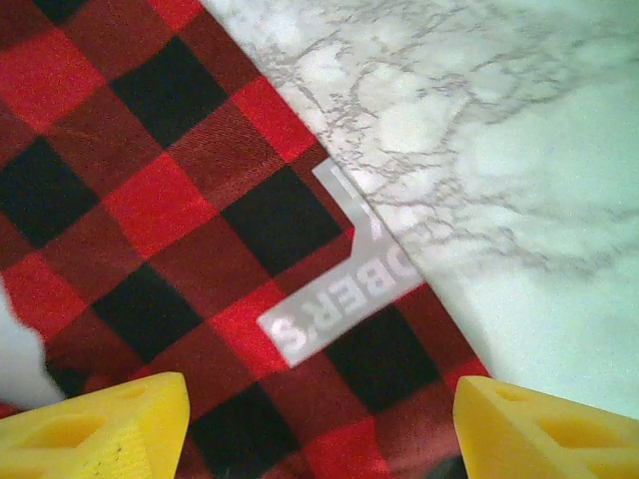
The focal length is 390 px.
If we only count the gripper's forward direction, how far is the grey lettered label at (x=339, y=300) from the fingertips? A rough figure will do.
About 3in
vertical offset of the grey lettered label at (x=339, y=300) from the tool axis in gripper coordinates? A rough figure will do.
1in down
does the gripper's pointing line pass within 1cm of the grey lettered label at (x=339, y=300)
No
